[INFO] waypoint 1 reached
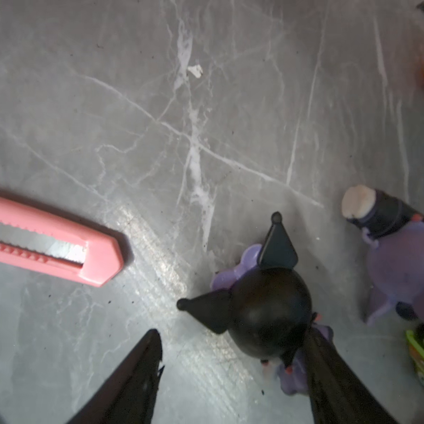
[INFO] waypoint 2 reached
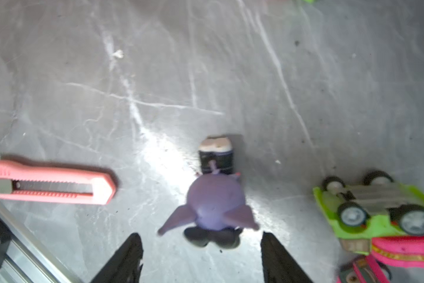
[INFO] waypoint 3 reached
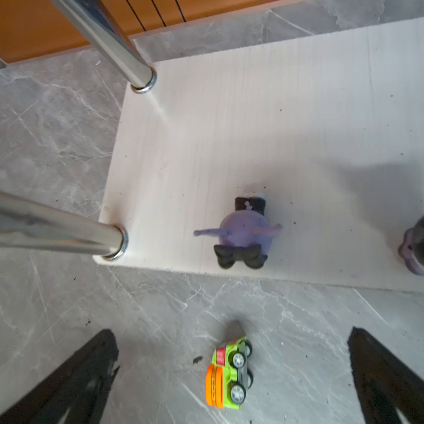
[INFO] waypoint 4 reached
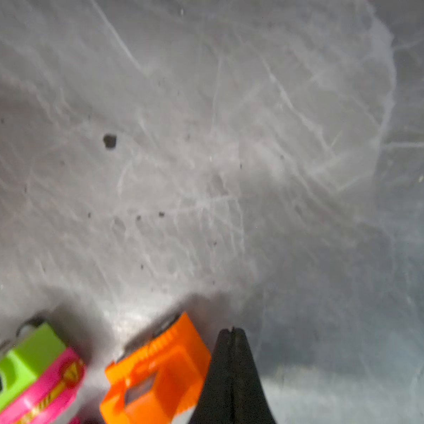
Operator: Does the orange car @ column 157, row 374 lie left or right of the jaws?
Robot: left
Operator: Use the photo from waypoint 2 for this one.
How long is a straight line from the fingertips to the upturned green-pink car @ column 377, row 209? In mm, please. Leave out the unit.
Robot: 87
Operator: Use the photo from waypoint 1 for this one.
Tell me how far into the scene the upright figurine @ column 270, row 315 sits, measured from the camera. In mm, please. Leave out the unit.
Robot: 93
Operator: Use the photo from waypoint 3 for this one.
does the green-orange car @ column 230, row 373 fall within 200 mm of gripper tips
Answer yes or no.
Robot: yes
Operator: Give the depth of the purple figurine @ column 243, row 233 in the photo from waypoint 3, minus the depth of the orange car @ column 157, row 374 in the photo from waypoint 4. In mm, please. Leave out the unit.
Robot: 60
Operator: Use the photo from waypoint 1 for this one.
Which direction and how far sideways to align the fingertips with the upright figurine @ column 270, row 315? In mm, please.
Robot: right by 16
